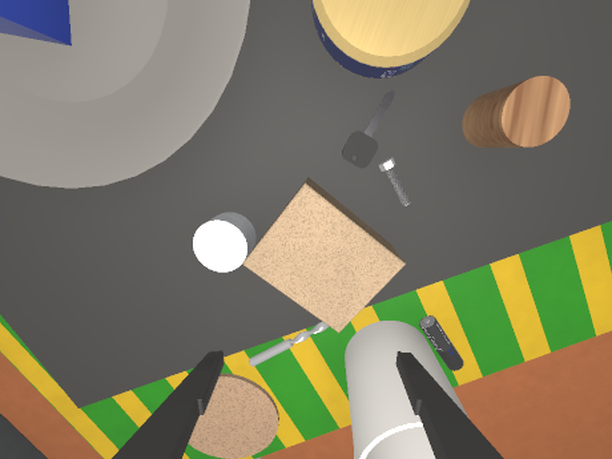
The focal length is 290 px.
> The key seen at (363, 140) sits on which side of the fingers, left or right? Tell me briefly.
Going by the photo, right.
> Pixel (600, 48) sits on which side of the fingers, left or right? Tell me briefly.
Going by the photo, right.
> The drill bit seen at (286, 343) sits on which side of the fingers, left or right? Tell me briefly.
Going by the photo, left.
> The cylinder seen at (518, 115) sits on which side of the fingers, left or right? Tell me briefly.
Going by the photo, right.
